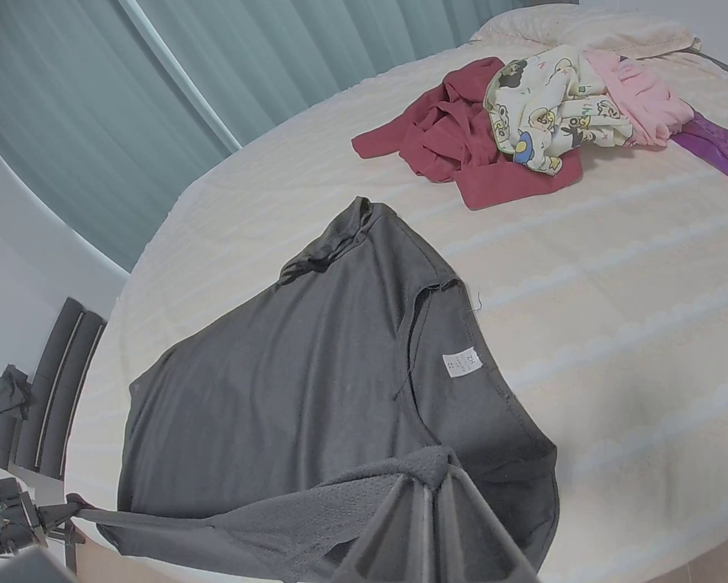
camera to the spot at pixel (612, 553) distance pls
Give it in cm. 9 centimetres
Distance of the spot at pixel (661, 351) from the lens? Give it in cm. 14 centimetres
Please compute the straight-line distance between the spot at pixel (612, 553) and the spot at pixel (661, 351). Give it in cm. 15 centimetres
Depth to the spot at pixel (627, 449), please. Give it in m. 0.12 metres
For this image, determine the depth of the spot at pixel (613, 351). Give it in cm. 16 centimetres
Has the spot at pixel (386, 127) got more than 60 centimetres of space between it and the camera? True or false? false
